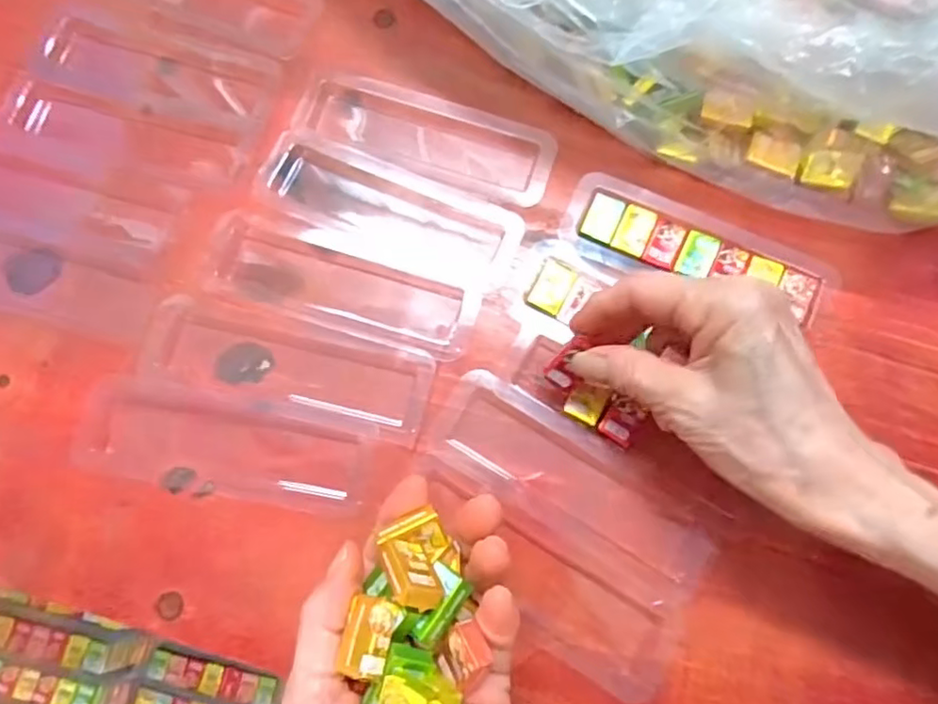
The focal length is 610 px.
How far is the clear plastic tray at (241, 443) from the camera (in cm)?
28.9
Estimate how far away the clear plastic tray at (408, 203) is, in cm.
31.7
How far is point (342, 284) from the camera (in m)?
0.301
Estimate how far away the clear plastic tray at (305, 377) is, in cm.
29.7
